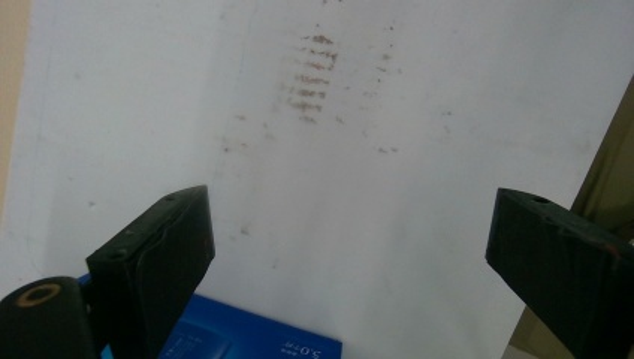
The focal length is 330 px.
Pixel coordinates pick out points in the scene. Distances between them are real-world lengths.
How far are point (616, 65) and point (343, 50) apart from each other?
8.29 inches

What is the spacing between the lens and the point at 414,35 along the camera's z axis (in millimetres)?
261

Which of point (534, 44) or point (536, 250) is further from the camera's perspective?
point (534, 44)

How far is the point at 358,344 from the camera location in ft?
0.998

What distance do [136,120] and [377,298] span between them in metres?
0.275

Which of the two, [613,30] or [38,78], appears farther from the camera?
[38,78]

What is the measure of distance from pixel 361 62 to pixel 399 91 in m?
0.041

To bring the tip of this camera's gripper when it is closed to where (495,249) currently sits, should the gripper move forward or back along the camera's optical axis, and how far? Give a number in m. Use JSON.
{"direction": "back", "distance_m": 0.021}

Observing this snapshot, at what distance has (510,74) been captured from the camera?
0.257 metres

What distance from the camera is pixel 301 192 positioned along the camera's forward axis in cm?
28.9

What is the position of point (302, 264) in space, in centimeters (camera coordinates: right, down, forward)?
(-1.3, 7.7, 29.8)

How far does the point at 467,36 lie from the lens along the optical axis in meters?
0.256

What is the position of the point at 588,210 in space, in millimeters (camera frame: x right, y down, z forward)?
(324, 36, 385)

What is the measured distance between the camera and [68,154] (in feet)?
1.019

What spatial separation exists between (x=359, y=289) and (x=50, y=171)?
1.050 ft

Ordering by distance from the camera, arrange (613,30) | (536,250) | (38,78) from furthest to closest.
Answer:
(38,78)
(613,30)
(536,250)

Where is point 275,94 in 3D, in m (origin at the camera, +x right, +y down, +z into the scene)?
(-0.036, -0.073, 0.280)

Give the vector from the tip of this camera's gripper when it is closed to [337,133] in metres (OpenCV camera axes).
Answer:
(0.007, -0.047, 0.165)

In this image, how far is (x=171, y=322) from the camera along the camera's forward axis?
0.074 meters

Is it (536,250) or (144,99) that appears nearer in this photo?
(536,250)

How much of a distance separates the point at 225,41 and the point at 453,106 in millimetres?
201

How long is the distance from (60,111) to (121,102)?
64mm

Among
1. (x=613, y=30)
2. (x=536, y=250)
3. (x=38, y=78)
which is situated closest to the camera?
(x=536, y=250)

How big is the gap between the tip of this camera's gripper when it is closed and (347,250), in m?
0.188

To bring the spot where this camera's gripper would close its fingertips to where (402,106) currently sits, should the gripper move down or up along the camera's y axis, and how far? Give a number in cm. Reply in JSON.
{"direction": "up", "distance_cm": 6.8}

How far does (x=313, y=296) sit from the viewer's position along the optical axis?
302 mm

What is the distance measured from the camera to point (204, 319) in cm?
28.2
